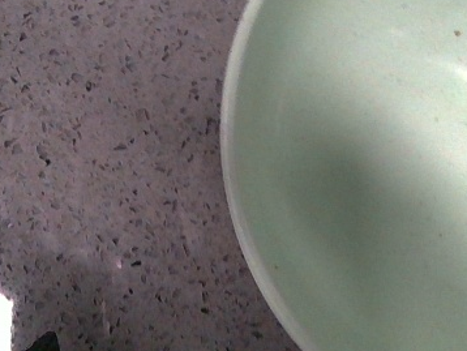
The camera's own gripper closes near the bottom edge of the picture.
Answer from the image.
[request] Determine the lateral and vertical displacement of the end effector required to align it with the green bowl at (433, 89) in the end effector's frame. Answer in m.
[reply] 0.060 right; 0.025 up
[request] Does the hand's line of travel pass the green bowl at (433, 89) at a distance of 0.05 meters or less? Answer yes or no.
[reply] No.
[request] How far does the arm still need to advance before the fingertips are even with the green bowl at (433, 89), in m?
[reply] 0.093
